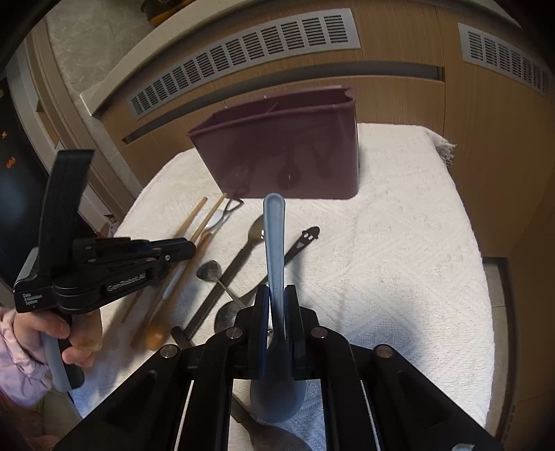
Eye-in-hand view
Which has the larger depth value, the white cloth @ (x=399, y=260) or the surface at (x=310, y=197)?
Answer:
the surface at (x=310, y=197)
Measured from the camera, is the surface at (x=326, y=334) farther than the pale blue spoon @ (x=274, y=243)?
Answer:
no
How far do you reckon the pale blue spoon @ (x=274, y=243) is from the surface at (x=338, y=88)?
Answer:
~19.3 cm
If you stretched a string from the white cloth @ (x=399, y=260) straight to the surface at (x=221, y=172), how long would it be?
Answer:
~21.7 cm
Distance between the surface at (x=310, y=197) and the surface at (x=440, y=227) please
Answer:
~14.5 cm
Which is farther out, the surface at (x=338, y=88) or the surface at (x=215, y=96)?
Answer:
the surface at (x=215, y=96)
